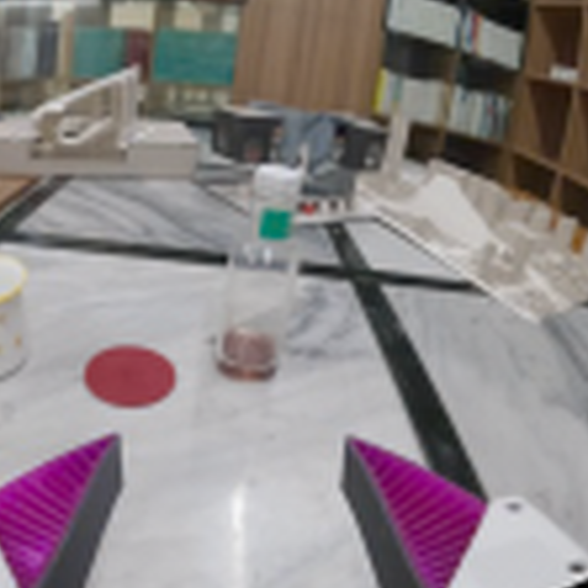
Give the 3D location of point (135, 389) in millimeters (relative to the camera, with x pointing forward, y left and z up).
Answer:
(407, 145, -90)

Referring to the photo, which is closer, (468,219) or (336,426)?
(336,426)

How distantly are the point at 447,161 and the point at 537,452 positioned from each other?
277.3 centimetres

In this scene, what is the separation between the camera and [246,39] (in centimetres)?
215.4

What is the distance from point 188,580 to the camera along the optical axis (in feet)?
0.843

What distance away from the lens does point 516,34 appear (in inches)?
89.62

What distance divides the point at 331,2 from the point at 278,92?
1.928ft

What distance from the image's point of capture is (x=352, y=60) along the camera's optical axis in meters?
2.257

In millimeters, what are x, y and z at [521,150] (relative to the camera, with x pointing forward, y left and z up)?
(2509, -1431, 846)

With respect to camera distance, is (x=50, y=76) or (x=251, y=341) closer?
(x=251, y=341)

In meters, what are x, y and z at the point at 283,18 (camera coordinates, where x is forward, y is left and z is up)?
(2.116, 0.016, 1.430)

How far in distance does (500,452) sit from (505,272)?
0.469 metres

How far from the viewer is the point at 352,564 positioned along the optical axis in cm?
29.0

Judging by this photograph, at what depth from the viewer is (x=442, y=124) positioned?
2.510 meters

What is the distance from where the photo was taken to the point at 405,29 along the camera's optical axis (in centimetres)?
221.1

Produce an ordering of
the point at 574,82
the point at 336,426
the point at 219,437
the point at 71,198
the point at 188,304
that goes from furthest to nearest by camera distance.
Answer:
the point at 574,82 → the point at 71,198 → the point at 188,304 → the point at 336,426 → the point at 219,437

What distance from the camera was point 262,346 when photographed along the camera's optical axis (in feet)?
1.405

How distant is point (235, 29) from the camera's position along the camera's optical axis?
2.159 metres

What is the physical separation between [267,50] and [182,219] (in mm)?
1789

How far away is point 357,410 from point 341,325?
15.9 cm

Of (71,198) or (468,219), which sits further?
(468,219)

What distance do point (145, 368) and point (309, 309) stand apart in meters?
0.246

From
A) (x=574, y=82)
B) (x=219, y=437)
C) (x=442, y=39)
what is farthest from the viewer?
(x=442, y=39)
